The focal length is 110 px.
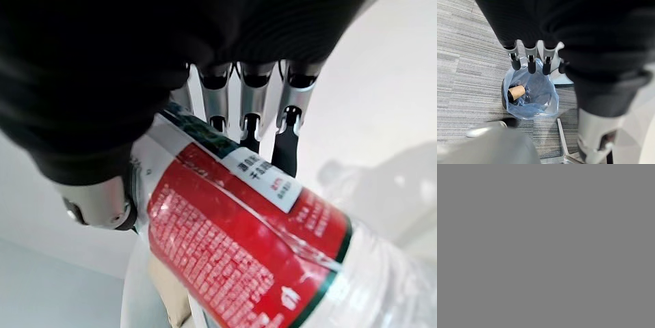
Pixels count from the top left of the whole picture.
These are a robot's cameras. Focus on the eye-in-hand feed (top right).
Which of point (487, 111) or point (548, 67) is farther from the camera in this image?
point (487, 111)

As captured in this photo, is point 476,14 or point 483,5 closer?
point 483,5

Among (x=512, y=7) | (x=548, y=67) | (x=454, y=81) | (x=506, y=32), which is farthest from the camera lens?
(x=454, y=81)

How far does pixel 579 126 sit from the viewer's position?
3.00 inches

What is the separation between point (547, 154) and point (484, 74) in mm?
561

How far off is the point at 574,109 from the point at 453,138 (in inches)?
26.69

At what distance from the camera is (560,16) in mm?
53

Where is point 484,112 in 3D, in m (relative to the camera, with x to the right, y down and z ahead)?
(-0.314, 0.119, 0.525)

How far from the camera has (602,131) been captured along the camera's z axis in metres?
0.069

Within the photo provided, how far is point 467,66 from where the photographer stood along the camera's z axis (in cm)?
53.6

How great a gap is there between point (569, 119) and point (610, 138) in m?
0.694

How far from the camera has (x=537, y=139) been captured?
0.614 meters

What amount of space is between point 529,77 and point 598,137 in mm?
550

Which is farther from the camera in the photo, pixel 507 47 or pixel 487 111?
pixel 487 111

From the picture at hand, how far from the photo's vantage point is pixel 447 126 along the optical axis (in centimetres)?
46.0

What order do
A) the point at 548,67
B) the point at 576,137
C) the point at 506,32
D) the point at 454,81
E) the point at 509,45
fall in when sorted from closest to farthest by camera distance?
1. the point at 506,32
2. the point at 509,45
3. the point at 548,67
4. the point at 454,81
5. the point at 576,137

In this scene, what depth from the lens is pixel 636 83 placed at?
0.170 feet

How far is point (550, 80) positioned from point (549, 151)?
41.8 centimetres

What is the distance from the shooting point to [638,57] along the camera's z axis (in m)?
0.045

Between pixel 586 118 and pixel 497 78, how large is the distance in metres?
0.602

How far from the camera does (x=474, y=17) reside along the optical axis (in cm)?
60.2

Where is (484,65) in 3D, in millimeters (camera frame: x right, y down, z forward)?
(-335, -118, 568)

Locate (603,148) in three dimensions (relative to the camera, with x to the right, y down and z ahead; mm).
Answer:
(40, 44, 77)
